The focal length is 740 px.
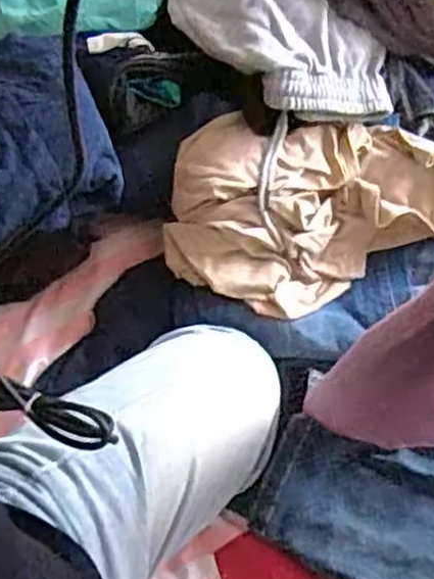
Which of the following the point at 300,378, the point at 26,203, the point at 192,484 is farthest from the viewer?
the point at 300,378

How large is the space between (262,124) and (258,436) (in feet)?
1.093

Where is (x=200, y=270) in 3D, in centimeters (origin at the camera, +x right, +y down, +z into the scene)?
(-1.8, -2.2, 79.1)

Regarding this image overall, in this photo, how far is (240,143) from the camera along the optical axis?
0.819m

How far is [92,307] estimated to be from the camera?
2.849 feet

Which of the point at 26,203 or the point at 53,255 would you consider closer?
the point at 26,203

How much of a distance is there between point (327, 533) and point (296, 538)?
0.097ft

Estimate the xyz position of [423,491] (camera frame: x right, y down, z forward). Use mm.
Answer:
(197, 191, 762)

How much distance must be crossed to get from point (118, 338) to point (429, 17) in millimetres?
504

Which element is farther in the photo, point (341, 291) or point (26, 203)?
point (341, 291)

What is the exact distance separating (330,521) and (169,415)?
0.210 meters

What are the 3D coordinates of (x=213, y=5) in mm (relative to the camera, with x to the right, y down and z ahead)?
(-3, -329, 827)

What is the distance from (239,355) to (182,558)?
0.206m

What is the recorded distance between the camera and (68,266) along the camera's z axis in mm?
856

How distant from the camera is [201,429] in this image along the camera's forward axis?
680 mm

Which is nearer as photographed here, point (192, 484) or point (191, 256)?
point (192, 484)

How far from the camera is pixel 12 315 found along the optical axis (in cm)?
86.5

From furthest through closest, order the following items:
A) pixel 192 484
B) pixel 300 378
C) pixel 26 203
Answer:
pixel 300 378 > pixel 26 203 > pixel 192 484

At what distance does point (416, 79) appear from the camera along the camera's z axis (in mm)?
900

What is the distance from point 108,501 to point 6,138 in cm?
37.0

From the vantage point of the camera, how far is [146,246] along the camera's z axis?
887mm

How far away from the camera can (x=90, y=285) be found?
0.874 metres

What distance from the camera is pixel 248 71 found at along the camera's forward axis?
2.657ft
